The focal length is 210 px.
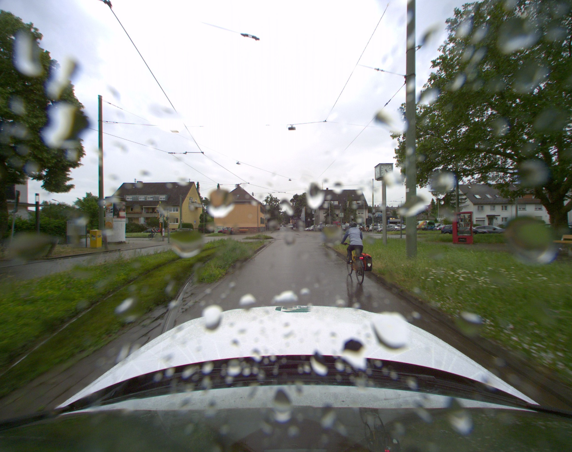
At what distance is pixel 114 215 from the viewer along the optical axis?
18.4 meters

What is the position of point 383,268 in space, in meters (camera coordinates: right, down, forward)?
(2.77, 1.27, 6.32)

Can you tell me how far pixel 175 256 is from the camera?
32.9ft

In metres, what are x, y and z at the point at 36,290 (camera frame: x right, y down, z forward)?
(-4.91, 1.26, 4.14)

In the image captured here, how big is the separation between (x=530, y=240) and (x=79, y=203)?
68.4m

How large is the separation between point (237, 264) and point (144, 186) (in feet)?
202

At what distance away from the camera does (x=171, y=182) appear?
5746 centimetres

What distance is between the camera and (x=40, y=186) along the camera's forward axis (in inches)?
486

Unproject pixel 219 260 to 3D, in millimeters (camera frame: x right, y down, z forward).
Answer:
(-2610, 1310, 7955)

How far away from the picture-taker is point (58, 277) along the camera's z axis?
5.42 meters

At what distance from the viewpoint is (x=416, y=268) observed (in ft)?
17.9

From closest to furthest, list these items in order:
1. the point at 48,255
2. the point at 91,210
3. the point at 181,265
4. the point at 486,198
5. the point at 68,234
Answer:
1. the point at 181,265
2. the point at 48,255
3. the point at 68,234
4. the point at 91,210
5. the point at 486,198

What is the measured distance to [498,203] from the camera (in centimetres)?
5169

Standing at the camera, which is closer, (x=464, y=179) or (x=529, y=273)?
(x=529, y=273)

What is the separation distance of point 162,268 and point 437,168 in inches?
800

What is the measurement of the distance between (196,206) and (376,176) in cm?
5342

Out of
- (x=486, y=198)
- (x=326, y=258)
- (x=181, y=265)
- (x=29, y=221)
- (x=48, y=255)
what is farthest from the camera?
(x=486, y=198)

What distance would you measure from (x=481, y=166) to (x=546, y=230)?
25.3 feet

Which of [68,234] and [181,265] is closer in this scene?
[181,265]

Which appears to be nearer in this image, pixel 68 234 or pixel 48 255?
pixel 48 255

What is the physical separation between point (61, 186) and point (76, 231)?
416 centimetres

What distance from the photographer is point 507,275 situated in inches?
168

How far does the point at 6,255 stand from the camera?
10653 mm
